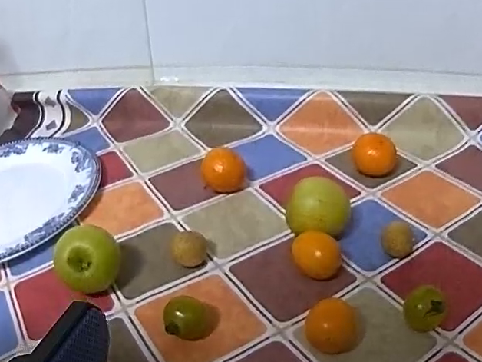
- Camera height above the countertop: 9.8 inches
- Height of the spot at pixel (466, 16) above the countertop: 5.1 inches
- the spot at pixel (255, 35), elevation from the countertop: 3.8 inches
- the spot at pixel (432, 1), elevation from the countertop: 5.6 inches
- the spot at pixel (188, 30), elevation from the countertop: 4.1 inches
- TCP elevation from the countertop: 5.8 inches
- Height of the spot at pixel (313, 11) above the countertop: 4.9 inches
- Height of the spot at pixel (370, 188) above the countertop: 0.0 inches
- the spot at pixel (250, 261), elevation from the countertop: 0.0 inches
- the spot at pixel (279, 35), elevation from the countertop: 3.8 inches
